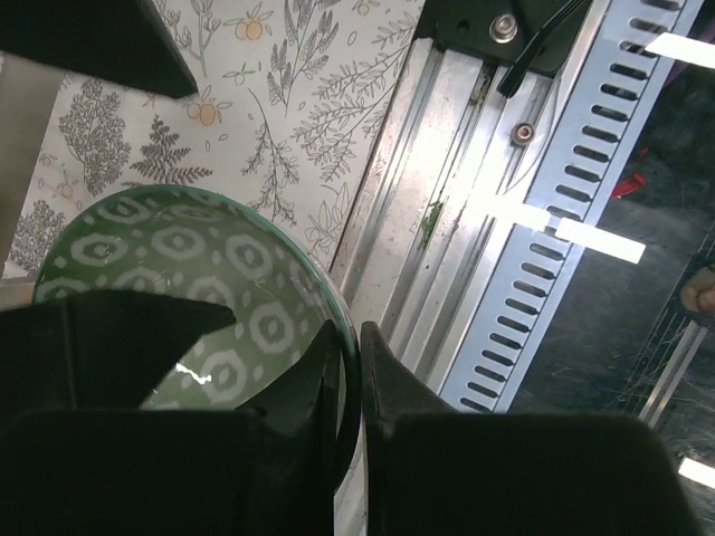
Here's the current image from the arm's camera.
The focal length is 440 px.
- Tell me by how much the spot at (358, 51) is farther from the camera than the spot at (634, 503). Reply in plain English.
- Relative to the camera, the spot at (358, 51) is deeper than the spot at (634, 503) by 22 cm.
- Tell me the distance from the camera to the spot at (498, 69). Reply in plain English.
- From where the picture was taken, the spot at (498, 69) is about 23 cm away.
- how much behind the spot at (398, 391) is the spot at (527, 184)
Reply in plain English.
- Along the depth axis, the spot at (527, 184) lies beyond the spot at (398, 391) by 15 cm.
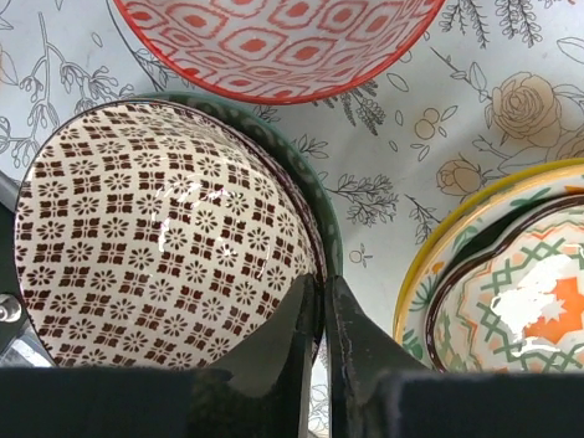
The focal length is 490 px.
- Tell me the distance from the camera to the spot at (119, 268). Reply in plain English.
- From where the picture was taken, the spot at (119, 268) is about 20 cm away.
